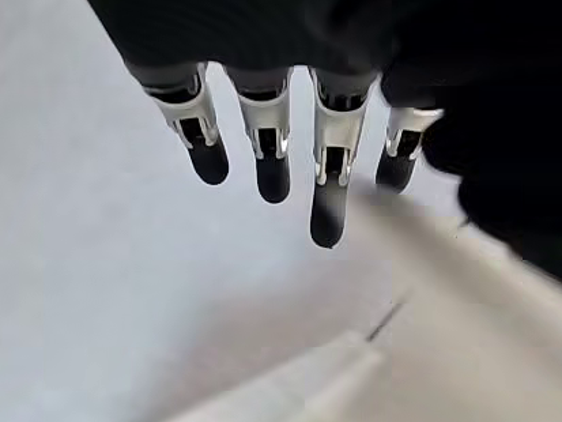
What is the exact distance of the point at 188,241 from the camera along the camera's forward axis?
63.1cm

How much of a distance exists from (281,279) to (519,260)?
20.18 inches

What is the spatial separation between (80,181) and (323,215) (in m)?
0.658

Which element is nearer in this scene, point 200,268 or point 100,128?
point 200,268

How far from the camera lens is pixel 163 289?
2.082 feet

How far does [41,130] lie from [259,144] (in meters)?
0.741

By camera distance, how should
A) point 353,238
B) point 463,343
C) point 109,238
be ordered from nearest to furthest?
point 463,343
point 353,238
point 109,238

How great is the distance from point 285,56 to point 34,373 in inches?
31.14

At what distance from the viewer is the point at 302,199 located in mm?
575

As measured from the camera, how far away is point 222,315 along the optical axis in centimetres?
59.5

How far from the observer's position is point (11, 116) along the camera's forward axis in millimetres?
791

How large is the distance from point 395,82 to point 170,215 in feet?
1.993

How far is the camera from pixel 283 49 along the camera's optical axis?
0.283ft

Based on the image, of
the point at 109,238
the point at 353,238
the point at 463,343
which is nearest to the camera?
the point at 463,343

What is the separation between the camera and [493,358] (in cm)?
46.1

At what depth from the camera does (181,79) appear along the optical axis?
0.112 meters

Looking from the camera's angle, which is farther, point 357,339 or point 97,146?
point 97,146

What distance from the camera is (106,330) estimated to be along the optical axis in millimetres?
661

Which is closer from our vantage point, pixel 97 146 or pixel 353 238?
pixel 353 238

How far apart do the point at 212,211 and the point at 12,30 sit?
513 mm

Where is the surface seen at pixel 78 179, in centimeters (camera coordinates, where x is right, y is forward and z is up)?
(-32.3, 72.0, 4.7)

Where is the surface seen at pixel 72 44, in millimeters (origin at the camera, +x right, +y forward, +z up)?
(-336, 760, 266)

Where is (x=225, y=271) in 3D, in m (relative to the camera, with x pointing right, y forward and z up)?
(-0.079, 0.603, -0.087)
